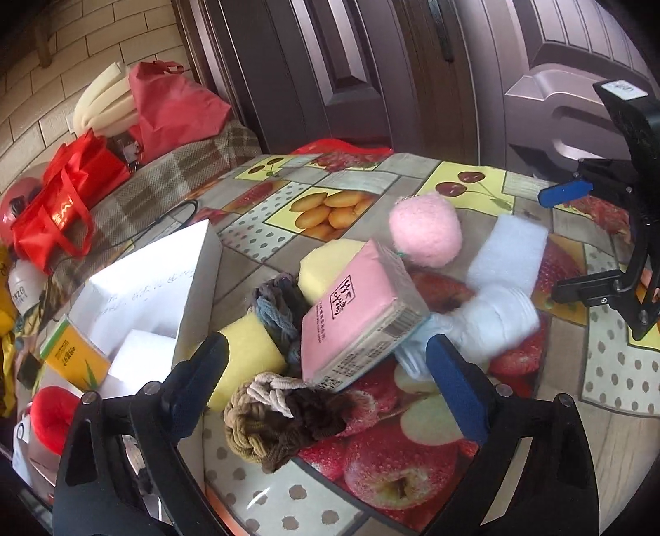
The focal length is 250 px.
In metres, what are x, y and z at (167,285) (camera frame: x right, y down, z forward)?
(-0.189, 0.018, 0.260)

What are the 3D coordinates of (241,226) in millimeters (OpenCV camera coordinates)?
(-116, -59, 328)

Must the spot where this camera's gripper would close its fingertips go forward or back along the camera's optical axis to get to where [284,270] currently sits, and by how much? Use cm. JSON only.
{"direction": "forward", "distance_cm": 10.5}

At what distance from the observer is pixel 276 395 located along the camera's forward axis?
12.0 cm

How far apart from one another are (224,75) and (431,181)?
76.4 cm

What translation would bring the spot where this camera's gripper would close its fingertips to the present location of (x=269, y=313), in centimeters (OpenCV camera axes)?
(-3.4, -0.9, 1.8)

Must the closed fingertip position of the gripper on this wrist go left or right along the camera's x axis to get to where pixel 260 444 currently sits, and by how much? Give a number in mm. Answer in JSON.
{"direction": "left", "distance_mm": 33}

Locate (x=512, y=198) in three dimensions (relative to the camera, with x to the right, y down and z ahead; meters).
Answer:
(0.210, -0.081, 0.223)

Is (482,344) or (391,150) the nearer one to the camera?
(482,344)

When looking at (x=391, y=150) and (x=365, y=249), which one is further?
(x=391, y=150)

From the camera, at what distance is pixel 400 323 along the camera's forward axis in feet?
0.325

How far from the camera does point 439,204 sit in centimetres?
18.1

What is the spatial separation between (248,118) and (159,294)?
2.199 feet

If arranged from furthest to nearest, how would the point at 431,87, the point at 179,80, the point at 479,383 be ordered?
the point at 179,80
the point at 431,87
the point at 479,383

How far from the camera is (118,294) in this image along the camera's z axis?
0.279 metres

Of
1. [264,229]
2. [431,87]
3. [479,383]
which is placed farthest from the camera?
[431,87]

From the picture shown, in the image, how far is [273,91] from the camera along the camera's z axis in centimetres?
65.3

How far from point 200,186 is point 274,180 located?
31.9 cm

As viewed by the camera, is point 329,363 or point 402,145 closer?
point 329,363

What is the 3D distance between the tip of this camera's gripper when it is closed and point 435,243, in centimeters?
10.0

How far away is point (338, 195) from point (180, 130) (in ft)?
1.698

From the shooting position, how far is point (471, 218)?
0.219 m

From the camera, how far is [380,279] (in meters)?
0.105

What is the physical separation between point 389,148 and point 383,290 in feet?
2.195

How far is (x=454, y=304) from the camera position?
0.519 feet

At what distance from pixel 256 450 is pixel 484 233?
24.0 centimetres

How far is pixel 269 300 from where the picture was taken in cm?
15.6
